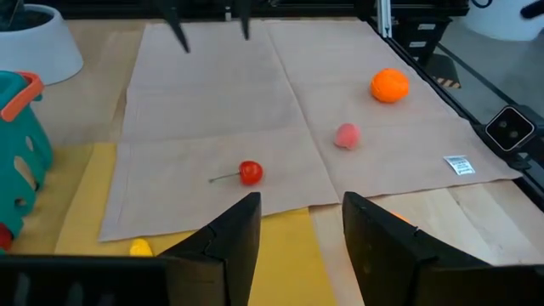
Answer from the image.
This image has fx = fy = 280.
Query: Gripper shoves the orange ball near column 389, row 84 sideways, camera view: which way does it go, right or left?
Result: right
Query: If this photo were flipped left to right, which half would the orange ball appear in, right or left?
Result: left
